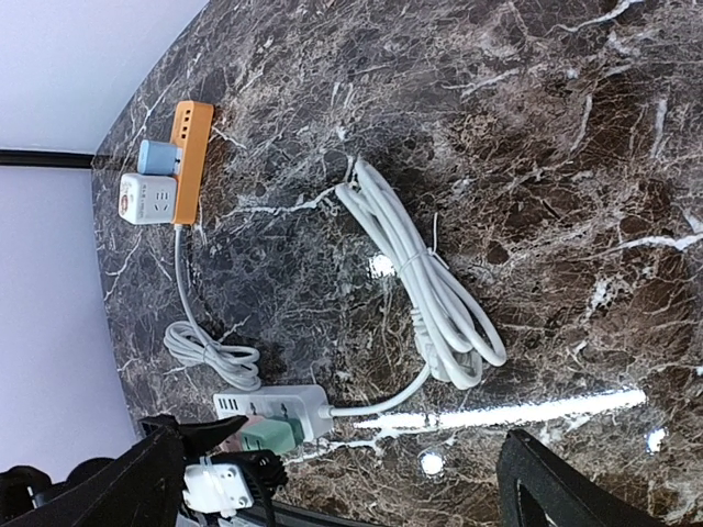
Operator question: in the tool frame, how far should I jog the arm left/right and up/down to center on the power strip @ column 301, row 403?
Shift 3.8 centimeters to the left and 17.0 centimeters down.
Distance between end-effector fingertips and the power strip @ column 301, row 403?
It measures 25.0 centimeters.
